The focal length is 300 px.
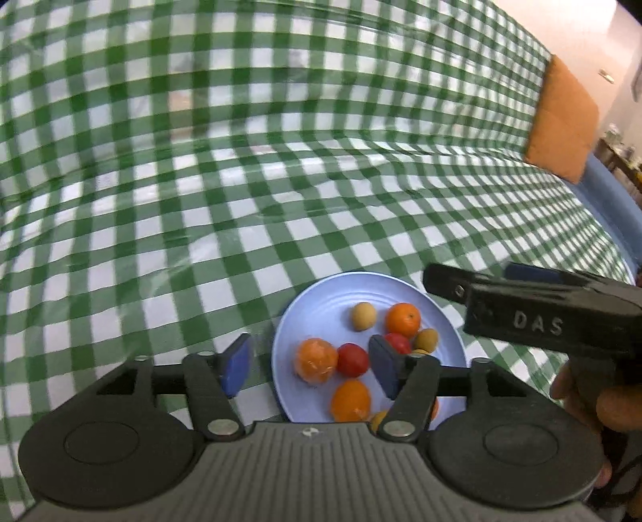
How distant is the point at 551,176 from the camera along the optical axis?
76.6 cm

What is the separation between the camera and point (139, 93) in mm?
303

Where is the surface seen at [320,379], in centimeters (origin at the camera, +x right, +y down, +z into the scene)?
(0.6, 9.2, 23.3)

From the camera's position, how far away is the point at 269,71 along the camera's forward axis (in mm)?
371

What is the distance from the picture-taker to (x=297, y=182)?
1.334ft

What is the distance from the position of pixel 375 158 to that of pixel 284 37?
0.250 m

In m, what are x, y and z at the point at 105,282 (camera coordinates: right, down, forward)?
(-0.215, 0.015, 0.253)

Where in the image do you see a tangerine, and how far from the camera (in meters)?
(402, 319), 0.276 meters

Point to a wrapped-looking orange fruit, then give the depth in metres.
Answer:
(315, 359), 0.231 metres

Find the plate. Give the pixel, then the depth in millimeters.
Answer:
[317,305], 288 millimeters

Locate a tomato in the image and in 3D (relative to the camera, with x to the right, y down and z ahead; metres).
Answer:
[352, 359], at (0.034, 0.079, 0.246)

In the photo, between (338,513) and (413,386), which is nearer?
(338,513)

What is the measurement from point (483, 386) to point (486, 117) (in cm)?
79.1

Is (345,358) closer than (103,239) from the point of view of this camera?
Yes

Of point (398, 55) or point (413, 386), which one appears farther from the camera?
point (398, 55)

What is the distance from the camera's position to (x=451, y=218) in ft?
1.431

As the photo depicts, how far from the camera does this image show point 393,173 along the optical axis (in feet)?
1.512

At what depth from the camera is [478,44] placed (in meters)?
0.459

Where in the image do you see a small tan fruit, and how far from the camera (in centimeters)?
(364, 316), 27.6 centimeters

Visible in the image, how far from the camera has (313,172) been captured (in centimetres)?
42.1

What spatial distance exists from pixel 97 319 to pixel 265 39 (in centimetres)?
41.8

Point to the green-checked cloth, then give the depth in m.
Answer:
[281, 181], 0.400 m

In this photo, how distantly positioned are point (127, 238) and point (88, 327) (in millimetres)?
115
